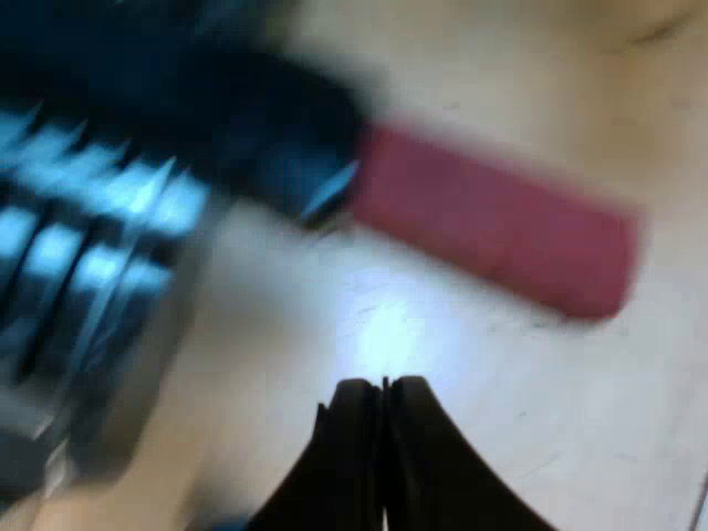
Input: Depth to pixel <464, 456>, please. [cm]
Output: Somewhere near 8.9 centimeters.
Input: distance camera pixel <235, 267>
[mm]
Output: 285 millimeters.
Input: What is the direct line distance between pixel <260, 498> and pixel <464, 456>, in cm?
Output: ~20.9 centimeters
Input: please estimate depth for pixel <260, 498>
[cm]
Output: Depth: 27.9 centimeters.
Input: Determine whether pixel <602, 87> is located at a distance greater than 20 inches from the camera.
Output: no
